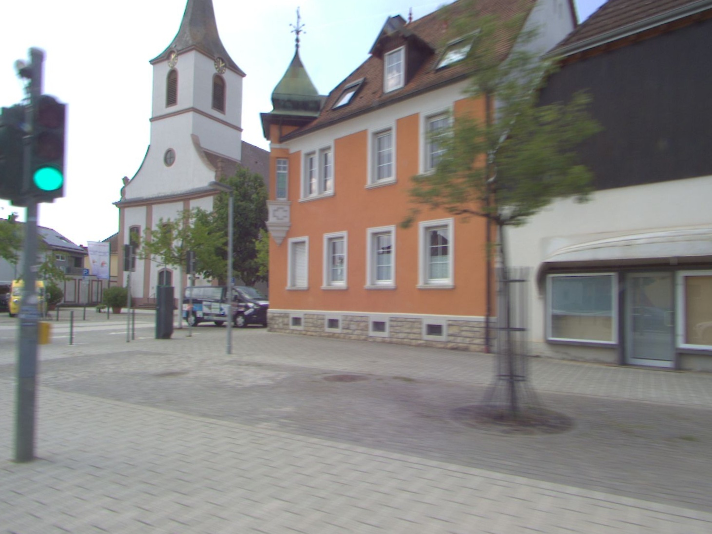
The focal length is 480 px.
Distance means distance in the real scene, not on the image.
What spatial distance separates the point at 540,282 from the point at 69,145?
35.5 ft

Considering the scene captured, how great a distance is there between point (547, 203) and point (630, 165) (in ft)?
20.9

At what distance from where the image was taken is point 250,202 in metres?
42.2

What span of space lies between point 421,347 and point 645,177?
23.8 feet

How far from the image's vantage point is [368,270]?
53.7 ft

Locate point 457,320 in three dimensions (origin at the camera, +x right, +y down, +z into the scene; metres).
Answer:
(2.96, 1.49, 13.77)

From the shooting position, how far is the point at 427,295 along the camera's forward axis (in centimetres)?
1462

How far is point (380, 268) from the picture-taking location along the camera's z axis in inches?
645

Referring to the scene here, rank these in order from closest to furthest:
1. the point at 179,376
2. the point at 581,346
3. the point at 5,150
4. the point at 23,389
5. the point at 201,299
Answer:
the point at 5,150
the point at 23,389
the point at 179,376
the point at 581,346
the point at 201,299

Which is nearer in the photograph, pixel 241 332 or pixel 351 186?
pixel 351 186

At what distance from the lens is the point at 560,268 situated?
467 inches

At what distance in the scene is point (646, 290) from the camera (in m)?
10.9

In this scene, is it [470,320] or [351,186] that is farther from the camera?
[351,186]

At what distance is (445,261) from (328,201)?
18.0 feet

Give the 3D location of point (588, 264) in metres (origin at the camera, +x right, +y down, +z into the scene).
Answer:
(5.60, -0.05, 11.46)

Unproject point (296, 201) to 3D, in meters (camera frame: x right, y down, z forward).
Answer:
(-2.39, -2.54, 19.29)

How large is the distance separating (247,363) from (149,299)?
45316 millimetres

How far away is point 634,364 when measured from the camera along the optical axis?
10871 millimetres

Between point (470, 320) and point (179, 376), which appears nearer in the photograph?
point (179, 376)

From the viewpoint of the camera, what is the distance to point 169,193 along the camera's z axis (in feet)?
166

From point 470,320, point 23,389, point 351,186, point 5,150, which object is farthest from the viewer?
point 351,186

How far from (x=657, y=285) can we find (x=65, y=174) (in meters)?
11.4

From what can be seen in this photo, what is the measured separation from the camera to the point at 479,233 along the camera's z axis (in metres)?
13.5
